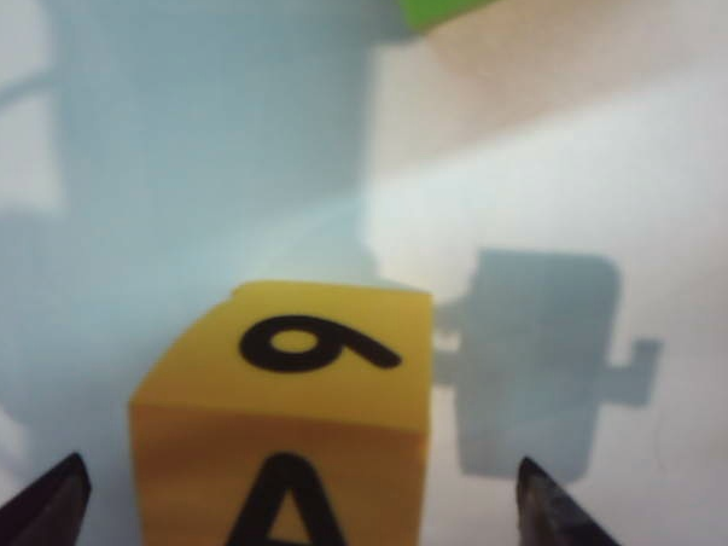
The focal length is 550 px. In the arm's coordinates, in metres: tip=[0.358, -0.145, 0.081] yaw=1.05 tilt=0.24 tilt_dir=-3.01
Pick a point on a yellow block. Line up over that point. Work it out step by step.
Yellow block: at (283, 414)
Spot straight below the gripper: (298, 477)
Gap right in the image ≈ -0.001 m
Gap up in the image ≈ 0.016 m
Image right, in the arm's axes = (cos(yaw), sin(yaw)) = (cos(1.05), sin(1.05)) = (0.498, 0.867)
Image up, in the arm's axes = (-sin(yaw), cos(yaw)) = (-0.867, 0.498)
Move = gap right × image right + gap up × image up = -0.001 × (0.498, 0.867) + 0.016 × (-0.867, 0.498) = (-0.014, 0.007) m
Target = tip + move = (0.358, -0.145) + (-0.014, 0.007) = (0.344, -0.138) m
Length of the move = √((-0.014)² + 0.007²) = 0.016 m
Lined up to begin with (within 0.02 m)? 0.016 < 0.02, so yes
